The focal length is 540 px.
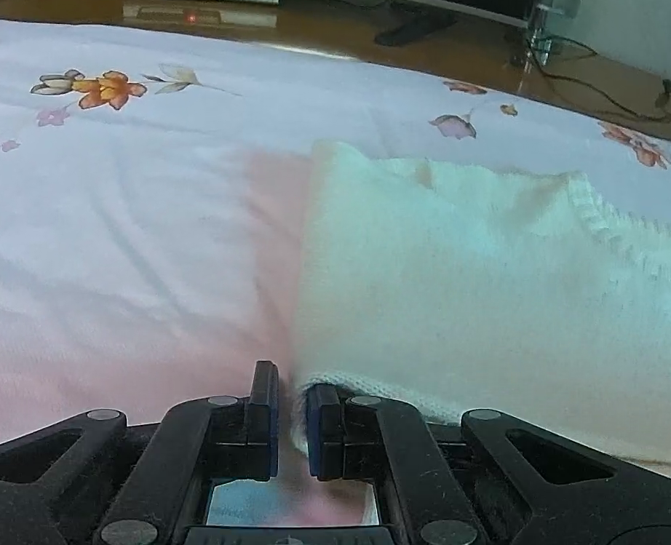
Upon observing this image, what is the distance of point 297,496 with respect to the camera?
0.128m

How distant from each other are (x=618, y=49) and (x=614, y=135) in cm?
77.4

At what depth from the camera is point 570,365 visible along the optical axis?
0.179m

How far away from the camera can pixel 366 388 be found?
148mm

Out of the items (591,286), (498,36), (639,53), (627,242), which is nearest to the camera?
(591,286)

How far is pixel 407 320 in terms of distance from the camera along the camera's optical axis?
0.589ft

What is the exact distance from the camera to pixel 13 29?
0.358 metres

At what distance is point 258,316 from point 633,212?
0.235 m

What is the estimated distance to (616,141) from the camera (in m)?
0.370

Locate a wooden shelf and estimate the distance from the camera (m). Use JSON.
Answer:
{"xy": [616, 78], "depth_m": 0.842}

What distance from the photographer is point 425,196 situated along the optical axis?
0.239m

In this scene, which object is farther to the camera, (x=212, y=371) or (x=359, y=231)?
(x=359, y=231)

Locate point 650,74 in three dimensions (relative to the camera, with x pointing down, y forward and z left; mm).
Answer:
(-390, 924, -652)

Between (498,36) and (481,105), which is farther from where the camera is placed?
(498,36)

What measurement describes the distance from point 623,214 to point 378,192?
15.4 cm

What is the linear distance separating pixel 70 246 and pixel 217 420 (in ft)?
0.396

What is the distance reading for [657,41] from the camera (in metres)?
0.929

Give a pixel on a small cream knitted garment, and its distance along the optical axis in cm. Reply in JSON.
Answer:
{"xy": [508, 267], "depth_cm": 21.4}

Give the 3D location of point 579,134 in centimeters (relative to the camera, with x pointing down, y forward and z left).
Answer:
(-9.8, 36.1, -18.0)
